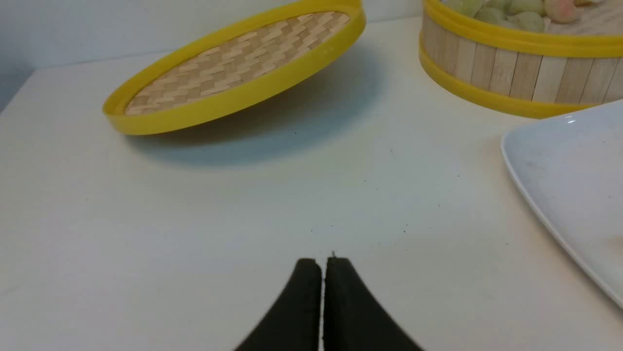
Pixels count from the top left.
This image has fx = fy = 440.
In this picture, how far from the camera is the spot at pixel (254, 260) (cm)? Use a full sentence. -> In this image, the depth of the spot at pixel (254, 260) is roughly 29.3 cm.
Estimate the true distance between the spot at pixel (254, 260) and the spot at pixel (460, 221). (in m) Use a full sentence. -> The spot at pixel (254, 260) and the spot at pixel (460, 221) are 0.142 m apart.
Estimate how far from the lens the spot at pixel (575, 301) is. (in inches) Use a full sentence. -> The range from the camera to the spot at pixel (575, 301) is 9.8 in.
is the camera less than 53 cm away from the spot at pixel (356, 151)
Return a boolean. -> True
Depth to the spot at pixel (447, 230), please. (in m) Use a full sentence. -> Along the camera's viewing axis, the spot at pixel (447, 230) is 0.294 m out.
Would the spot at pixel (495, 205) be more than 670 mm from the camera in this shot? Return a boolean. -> False
